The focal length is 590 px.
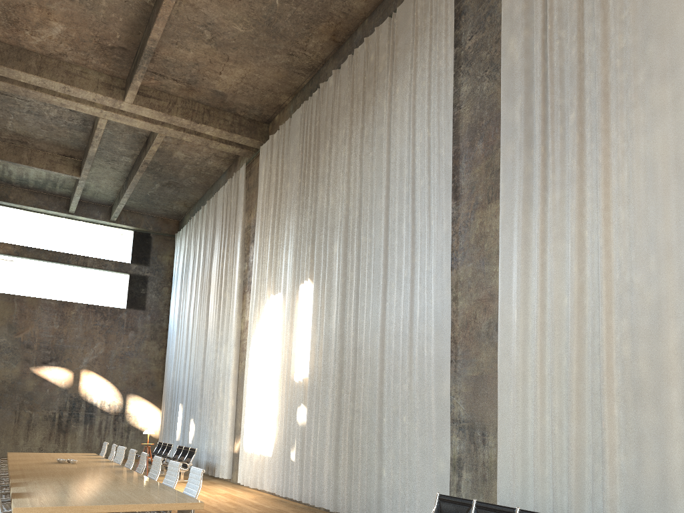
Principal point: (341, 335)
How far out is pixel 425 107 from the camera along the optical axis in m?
8.99

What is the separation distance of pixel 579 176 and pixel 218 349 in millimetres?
12266

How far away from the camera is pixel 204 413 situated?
17.2 meters

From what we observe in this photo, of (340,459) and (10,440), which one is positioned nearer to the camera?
(340,459)

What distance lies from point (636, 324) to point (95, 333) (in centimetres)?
2009

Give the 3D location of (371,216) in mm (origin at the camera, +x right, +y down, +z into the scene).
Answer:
(498, -2055, 10069)

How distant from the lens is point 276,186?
14.1 meters

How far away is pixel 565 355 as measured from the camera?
6254 millimetres

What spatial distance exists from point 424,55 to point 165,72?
7006 millimetres

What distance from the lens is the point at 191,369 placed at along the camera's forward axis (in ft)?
61.7

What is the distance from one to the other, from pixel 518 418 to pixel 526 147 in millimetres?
3232

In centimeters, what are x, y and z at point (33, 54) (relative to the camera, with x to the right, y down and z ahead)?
(-675, -617, 1286)

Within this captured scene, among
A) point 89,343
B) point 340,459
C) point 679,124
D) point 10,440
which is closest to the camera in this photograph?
point 679,124

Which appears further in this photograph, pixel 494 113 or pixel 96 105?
pixel 96 105

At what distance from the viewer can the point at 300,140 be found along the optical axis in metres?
13.2

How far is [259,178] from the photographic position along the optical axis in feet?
50.0

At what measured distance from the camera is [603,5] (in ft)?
20.5

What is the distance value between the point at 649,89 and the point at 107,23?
10609mm

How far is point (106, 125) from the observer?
16.0m

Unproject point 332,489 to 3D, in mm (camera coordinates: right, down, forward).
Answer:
(-154, 2632, 10026)

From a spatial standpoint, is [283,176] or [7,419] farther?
[7,419]

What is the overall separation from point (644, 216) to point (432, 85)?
4483 millimetres

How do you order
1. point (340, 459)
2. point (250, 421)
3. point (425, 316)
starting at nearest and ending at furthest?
1. point (425, 316)
2. point (340, 459)
3. point (250, 421)
